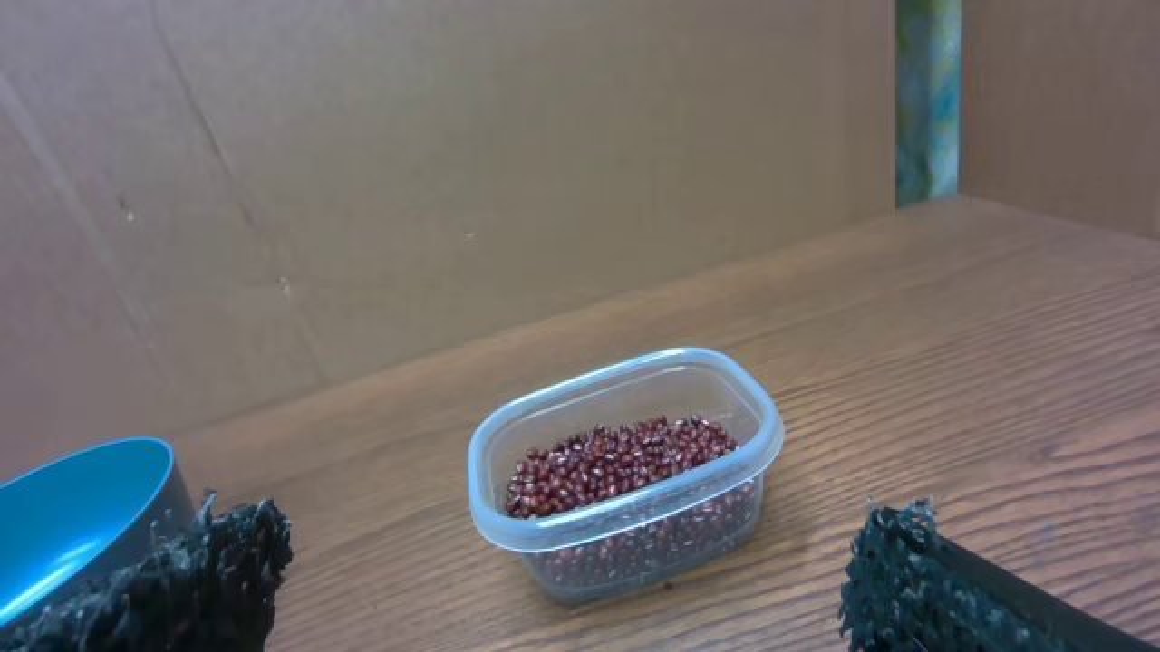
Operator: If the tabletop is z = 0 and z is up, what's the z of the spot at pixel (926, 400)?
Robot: 0 mm
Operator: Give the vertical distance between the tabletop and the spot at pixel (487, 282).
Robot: 57 mm
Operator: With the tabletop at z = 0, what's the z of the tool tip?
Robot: 185 mm
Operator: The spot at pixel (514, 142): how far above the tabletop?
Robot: 185 mm
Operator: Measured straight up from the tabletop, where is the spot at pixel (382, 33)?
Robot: 305 mm
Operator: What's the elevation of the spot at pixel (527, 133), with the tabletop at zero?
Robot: 189 mm
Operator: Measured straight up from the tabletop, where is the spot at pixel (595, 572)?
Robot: 29 mm
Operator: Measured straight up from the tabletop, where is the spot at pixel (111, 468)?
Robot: 91 mm
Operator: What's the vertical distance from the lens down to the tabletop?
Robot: 255 mm
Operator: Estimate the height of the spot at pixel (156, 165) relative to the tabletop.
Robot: 254 mm
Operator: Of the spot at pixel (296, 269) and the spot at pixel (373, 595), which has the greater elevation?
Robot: The spot at pixel (296, 269)
